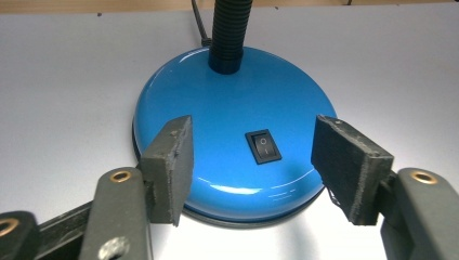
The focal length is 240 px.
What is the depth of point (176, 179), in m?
0.077
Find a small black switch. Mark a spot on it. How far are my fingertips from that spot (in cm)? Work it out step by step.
Where the fingertips would meet: at (250, 134), depth ≈ 11.2 cm
Small black switch: at (260, 140), depth ≈ 13.7 cm
Forward = object depth − fingertip depth = 13.7 − 11.2 = 2.5 cm
Right of the fingertips ≈ 0.8 cm
Down from the fingertips ≈ 0.4 cm
Straight-line distance = √(forward² + right² + down²) = √(2.5² + 0.8² + 0.4²) = 2.7 cm
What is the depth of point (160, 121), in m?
0.139
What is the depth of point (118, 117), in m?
0.165
